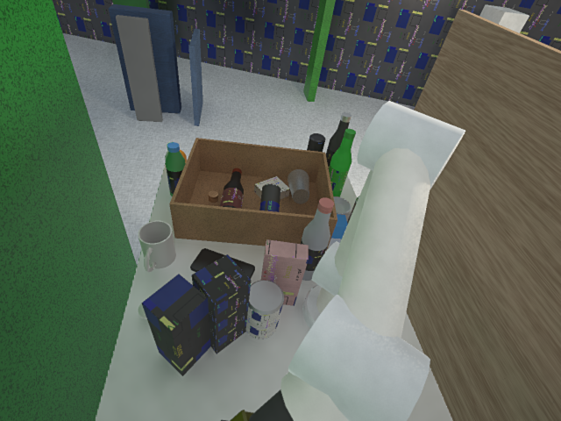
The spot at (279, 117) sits 2.860 metres from the camera.
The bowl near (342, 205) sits 0.968 metres from the camera.
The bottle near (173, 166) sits 0.825 metres from the camera.
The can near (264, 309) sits 0.565 metres from the camera.
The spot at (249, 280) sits 0.510 metres from the camera.
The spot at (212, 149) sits 0.952 metres from the camera.
